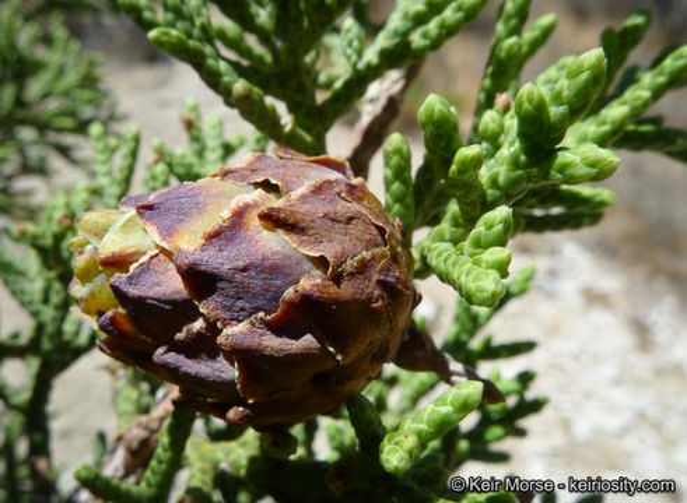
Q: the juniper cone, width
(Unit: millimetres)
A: Approximately 12 mm
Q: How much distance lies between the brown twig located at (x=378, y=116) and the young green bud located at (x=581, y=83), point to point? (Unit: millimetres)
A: Approximately 21 mm
